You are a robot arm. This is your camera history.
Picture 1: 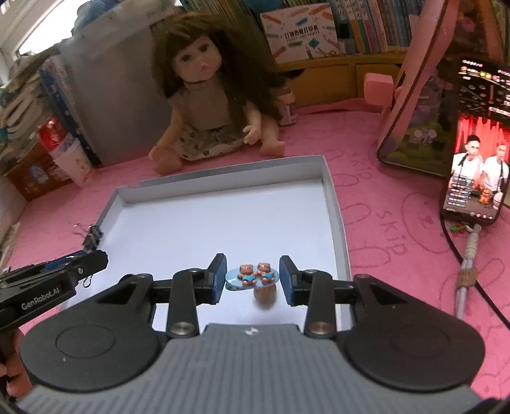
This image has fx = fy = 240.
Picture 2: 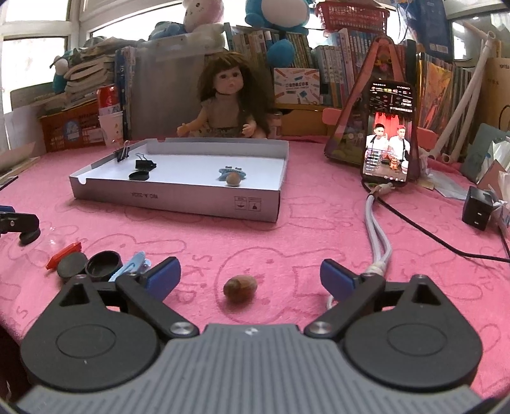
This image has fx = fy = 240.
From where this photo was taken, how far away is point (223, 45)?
57.6 cm
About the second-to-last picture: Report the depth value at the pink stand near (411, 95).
18.6 cm
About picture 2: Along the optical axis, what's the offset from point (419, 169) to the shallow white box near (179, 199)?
-8.2 cm
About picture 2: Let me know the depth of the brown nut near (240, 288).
14.8 cm
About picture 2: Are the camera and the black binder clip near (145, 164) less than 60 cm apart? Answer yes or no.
Yes
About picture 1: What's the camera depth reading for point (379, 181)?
25.3 cm
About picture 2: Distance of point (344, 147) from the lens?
40.7 cm
